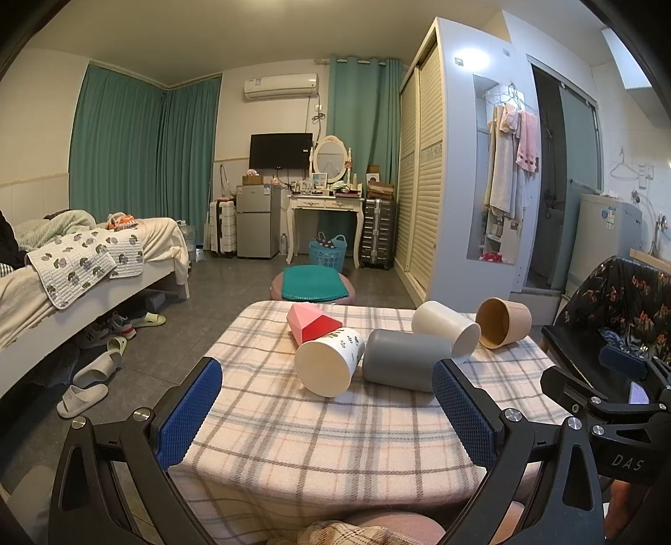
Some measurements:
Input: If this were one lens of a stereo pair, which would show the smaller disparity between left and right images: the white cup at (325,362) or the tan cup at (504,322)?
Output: the tan cup
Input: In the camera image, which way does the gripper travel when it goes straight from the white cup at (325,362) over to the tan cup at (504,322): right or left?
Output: right
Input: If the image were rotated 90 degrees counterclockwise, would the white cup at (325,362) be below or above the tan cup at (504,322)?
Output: below
